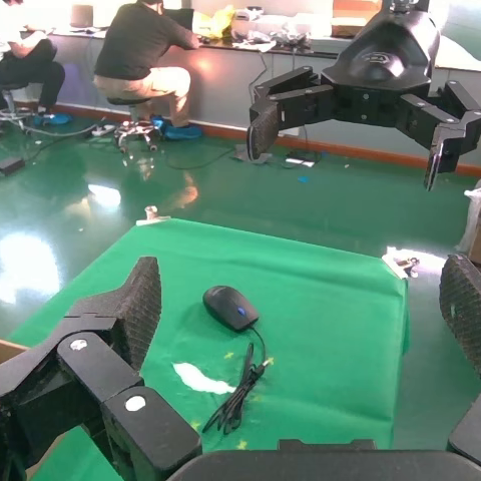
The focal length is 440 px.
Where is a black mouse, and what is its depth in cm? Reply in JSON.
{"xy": [231, 307], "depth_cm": 71.9}
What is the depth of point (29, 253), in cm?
212.7
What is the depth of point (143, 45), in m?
2.772
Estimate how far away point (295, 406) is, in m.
0.598
